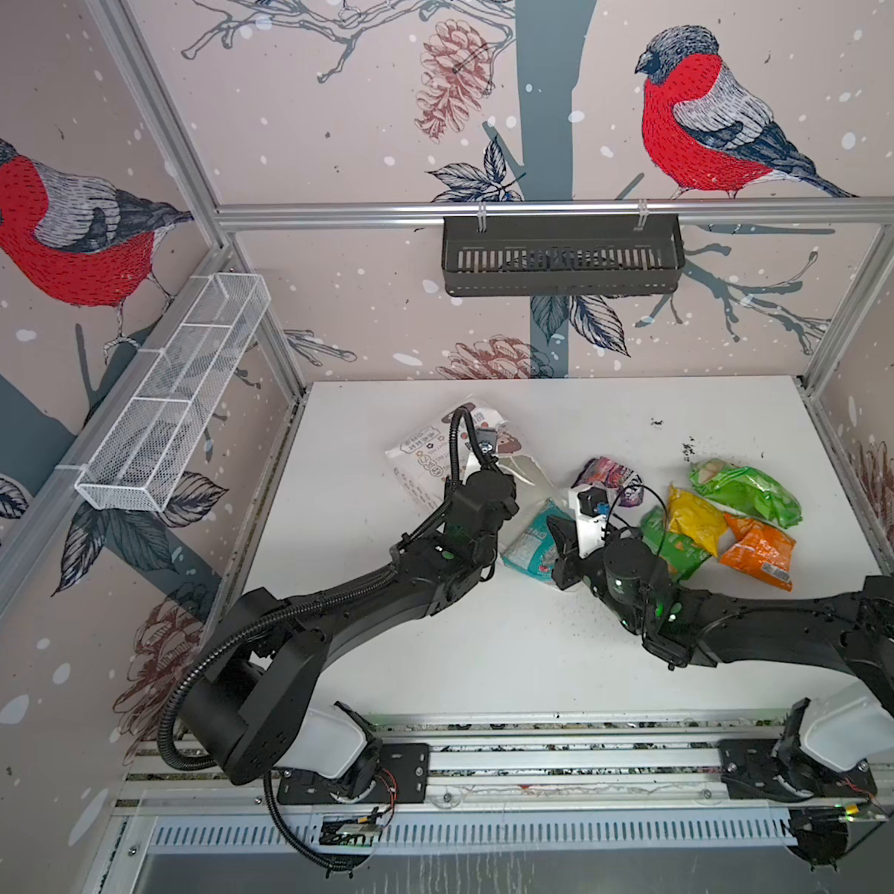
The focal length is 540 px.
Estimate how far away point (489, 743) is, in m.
0.772
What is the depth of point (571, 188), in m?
0.947
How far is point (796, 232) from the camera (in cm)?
99.3
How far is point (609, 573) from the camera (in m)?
0.621
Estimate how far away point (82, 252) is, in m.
0.700
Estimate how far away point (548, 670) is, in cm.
85.1
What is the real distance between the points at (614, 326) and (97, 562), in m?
0.972
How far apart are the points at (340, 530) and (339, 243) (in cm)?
53.4
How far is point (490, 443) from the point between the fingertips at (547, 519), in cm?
16.3
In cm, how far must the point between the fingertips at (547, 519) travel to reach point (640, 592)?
22.0
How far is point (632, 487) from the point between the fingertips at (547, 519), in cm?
24.4
